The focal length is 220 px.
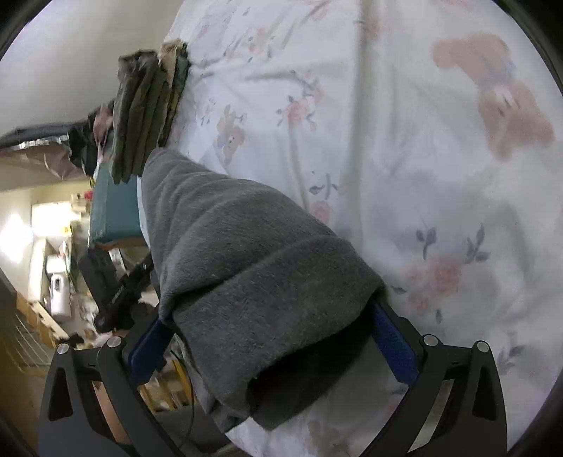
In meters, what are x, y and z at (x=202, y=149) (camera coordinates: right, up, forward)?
(-0.092, 0.110, 0.256)

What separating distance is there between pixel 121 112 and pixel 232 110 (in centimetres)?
30.2

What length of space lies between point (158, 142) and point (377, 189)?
0.484 metres

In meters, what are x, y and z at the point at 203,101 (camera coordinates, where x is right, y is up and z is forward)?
(-0.099, 0.188, 0.254)

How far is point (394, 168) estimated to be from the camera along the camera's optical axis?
93 millimetres

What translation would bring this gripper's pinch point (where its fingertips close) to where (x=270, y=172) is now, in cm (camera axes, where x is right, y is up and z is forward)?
(-0.3, 8.5, 3.6)

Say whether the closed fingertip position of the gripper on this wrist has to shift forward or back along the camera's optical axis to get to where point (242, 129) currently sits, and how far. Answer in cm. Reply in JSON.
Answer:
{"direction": "forward", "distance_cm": 5.7}

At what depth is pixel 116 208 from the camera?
579 millimetres

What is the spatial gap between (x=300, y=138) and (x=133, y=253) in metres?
1.018

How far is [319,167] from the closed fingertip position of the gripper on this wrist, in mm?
84

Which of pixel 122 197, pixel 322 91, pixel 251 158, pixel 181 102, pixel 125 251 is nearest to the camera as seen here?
pixel 322 91

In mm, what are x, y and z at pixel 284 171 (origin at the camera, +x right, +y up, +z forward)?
(8, 46, 154)

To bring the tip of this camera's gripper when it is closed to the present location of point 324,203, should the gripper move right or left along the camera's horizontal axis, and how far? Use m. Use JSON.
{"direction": "right", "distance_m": 0.030}

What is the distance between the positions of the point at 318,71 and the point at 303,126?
43 millimetres

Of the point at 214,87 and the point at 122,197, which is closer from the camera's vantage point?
the point at 214,87

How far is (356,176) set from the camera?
111 mm

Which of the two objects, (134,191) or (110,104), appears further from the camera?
(110,104)

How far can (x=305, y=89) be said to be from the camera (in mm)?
127

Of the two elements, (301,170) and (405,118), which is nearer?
(405,118)

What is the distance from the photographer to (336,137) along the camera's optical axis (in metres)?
0.117

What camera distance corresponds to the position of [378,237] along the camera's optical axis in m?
0.104

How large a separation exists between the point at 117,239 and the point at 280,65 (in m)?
0.635

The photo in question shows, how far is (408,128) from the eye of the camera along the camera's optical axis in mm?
83

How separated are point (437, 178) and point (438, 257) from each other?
0.120ft

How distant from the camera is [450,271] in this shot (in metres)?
0.074

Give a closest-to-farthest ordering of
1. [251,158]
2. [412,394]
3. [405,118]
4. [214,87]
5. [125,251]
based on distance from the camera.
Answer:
[412,394], [405,118], [251,158], [214,87], [125,251]

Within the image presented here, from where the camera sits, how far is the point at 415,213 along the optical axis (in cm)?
8.8
